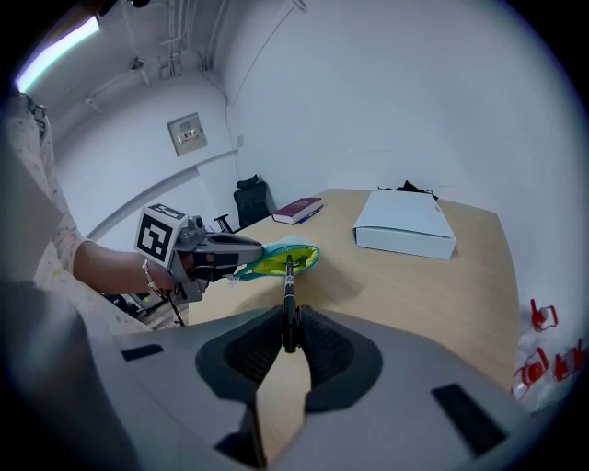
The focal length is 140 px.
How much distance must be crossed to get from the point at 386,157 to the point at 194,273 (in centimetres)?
86.3

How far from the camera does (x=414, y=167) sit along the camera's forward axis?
48.0cm

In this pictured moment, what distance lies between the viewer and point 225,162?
1.803m

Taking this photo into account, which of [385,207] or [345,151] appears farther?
[345,151]

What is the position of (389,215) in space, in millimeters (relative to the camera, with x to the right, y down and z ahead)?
(261, -61, 331)

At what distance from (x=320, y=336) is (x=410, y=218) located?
377mm

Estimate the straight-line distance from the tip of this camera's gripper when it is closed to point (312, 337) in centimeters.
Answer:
3.5

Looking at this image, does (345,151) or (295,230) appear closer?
(295,230)

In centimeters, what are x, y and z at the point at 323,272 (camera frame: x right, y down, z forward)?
(7.3, 8.3, 32.6)

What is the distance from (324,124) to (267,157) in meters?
0.921

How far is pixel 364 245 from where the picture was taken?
347 mm

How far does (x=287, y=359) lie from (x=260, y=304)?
133 millimetres

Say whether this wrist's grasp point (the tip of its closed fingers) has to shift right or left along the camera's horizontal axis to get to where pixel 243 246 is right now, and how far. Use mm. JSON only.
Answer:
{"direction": "left", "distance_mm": 71}

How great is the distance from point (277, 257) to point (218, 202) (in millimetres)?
2094

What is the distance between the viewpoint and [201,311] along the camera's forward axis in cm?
30.2

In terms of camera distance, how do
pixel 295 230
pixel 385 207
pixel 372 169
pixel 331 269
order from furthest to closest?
pixel 372 169
pixel 295 230
pixel 385 207
pixel 331 269

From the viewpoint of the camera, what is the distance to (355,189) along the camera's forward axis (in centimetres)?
82.1

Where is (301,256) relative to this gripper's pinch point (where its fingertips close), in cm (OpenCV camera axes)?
(2.1, -2.1, 13.7)

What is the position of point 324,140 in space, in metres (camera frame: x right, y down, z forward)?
(0.205, -0.648, 0.797)

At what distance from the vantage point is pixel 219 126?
5.089ft

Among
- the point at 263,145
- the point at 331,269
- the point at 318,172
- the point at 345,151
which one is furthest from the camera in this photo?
the point at 263,145

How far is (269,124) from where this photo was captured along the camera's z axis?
1.121 metres

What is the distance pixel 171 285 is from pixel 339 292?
0.983 ft

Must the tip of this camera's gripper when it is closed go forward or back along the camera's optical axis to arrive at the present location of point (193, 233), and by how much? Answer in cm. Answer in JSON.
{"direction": "forward", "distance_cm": 7.7}

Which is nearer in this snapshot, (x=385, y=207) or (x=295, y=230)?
(x=385, y=207)

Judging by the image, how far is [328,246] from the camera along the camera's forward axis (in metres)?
0.407

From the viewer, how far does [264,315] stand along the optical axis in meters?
0.088
